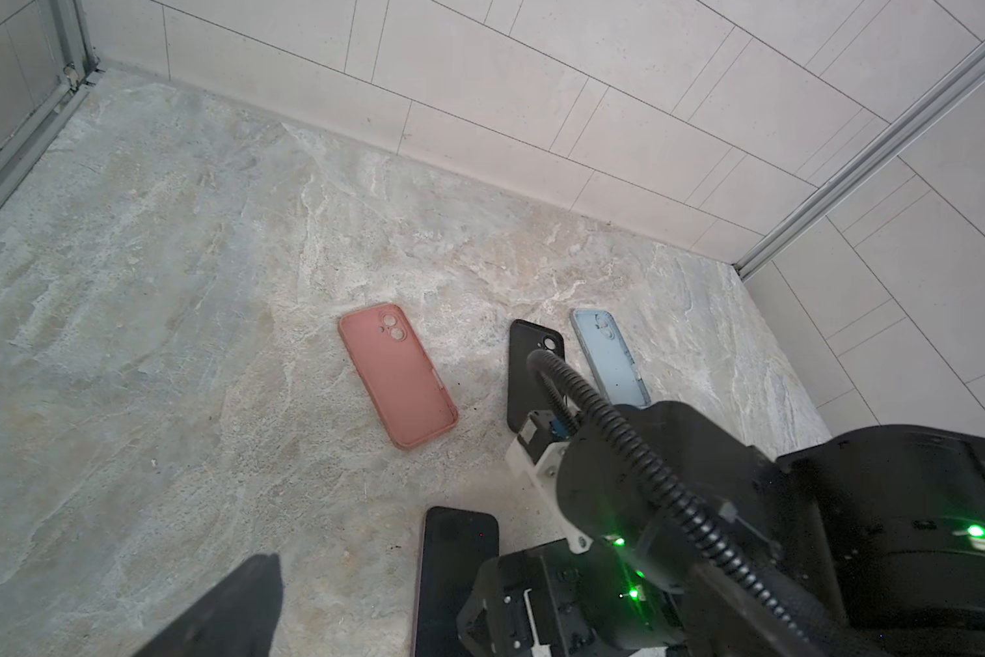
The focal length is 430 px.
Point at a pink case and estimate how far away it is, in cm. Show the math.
Pixel: (417, 411)
Opposite edges: (366, 309), (430, 438)
Size in the image = sqrt((430 - 366)^2 + (438 - 309)^2) = 144 px
Physical size: about 15.1 cm
Distance from the camera = focal length * physical size / size in the image = 430 * 15.1 / 144 = 45.1 cm
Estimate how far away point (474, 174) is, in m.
0.75
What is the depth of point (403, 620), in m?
0.33
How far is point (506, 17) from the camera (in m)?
0.58
